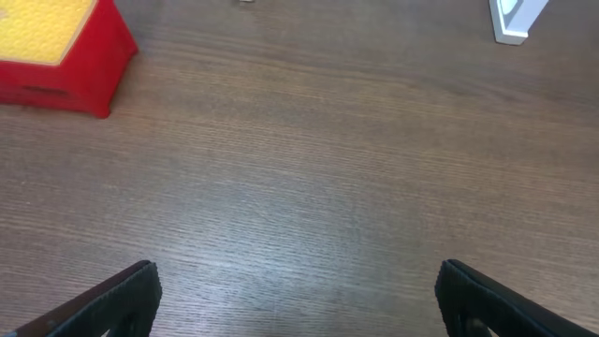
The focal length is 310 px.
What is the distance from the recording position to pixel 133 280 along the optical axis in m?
0.086

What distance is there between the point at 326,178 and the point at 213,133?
9.9 cm

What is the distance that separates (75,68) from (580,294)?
1.279ft

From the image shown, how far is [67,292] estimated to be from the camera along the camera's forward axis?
199 mm

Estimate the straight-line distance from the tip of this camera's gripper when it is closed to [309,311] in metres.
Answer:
0.120

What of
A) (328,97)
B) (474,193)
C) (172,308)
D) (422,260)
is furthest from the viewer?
(328,97)

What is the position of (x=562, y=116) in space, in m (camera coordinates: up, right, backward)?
(0.049, 0.242, -0.278)

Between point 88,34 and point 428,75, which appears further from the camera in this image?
point 428,75

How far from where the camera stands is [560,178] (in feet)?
0.826

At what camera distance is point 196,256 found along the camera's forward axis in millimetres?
212

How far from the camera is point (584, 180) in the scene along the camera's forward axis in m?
0.252

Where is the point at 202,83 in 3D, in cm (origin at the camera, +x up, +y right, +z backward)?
(7.7, -8.5, -27.2)

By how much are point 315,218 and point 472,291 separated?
149mm

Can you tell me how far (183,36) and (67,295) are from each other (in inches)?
9.21

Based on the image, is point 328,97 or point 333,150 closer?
point 333,150

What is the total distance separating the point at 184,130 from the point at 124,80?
0.257ft

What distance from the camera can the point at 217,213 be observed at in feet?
0.738

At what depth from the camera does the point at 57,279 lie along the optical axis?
0.662 feet

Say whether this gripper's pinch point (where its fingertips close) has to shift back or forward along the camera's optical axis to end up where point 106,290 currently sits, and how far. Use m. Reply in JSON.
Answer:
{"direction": "back", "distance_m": 0.022}

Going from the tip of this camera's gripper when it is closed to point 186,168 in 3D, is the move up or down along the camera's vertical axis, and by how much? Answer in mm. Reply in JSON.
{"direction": "up", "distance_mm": 36}

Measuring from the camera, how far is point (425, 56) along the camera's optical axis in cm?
29.8

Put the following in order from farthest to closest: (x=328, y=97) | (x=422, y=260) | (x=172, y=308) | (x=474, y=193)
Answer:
(x=328, y=97), (x=474, y=193), (x=422, y=260), (x=172, y=308)

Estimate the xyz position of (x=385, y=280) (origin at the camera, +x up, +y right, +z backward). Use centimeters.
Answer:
(-7.6, 6.1, -21.2)

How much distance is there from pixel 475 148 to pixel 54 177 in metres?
0.337

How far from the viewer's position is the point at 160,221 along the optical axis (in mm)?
221

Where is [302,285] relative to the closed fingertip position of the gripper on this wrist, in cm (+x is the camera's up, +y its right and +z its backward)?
(-4.4, 0.3, -11.0)

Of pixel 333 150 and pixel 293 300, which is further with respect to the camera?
pixel 333 150
